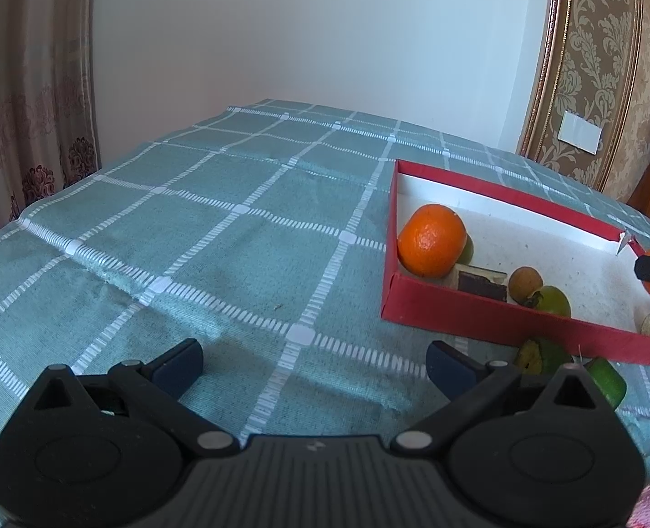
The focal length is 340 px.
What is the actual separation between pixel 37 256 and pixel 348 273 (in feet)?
0.756

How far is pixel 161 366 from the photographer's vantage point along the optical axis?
10.1 cm

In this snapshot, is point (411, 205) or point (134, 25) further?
point (134, 25)

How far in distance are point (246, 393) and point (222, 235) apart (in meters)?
0.130

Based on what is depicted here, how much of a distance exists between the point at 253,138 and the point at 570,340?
1.361 ft

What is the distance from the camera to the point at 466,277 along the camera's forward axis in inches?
6.93

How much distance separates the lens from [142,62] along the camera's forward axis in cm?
70.2

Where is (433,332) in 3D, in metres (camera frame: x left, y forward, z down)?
(-0.062, 0.186, 0.040)

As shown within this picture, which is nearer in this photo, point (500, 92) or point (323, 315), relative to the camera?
point (323, 315)

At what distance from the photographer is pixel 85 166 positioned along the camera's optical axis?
82.8 centimetres

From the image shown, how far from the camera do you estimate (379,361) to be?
0.166 metres

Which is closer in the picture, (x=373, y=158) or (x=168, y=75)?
(x=373, y=158)

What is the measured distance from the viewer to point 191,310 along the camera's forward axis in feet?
0.571

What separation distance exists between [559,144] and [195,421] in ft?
3.430

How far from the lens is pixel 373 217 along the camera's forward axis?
28.8cm

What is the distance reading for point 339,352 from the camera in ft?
0.549

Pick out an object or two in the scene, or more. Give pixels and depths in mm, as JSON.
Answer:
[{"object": "small brown fruit", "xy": [525, 282], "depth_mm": 202}, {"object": "teal checked tablecloth", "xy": [214, 227], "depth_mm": 243}]

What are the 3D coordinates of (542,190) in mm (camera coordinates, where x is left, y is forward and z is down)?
(-350, 455, -115)
